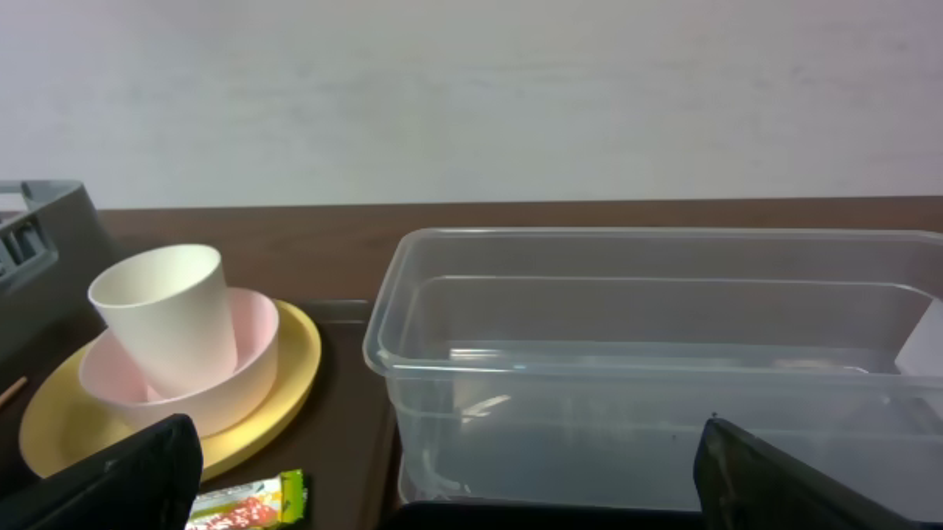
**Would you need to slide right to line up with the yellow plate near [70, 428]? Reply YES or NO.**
NO.

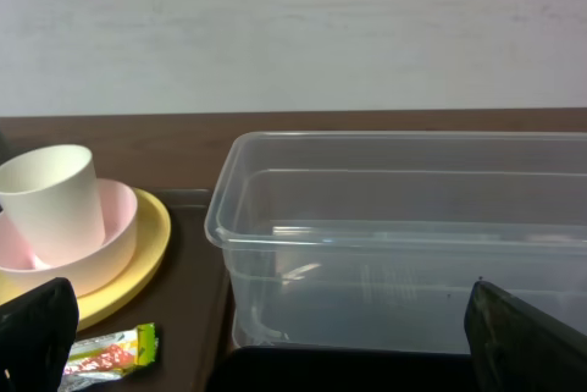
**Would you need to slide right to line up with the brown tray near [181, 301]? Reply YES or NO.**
NO.

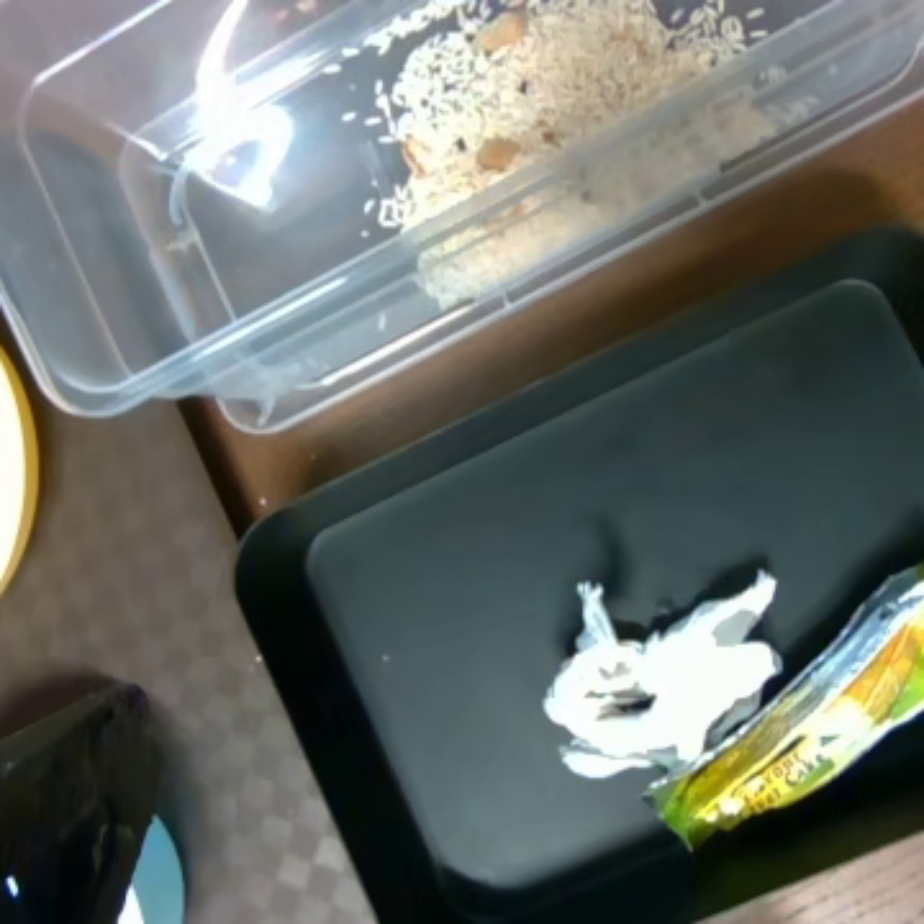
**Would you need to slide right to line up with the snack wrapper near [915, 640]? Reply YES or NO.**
YES.

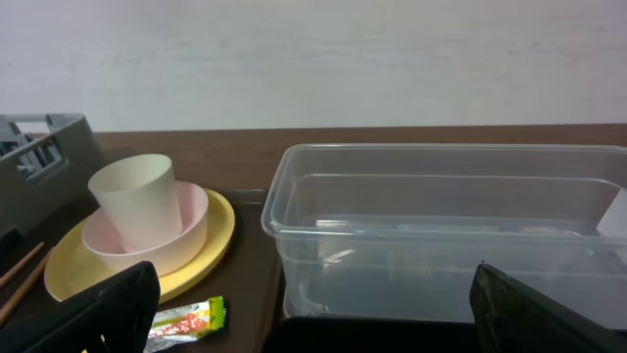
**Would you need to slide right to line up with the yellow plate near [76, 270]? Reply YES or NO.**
NO.

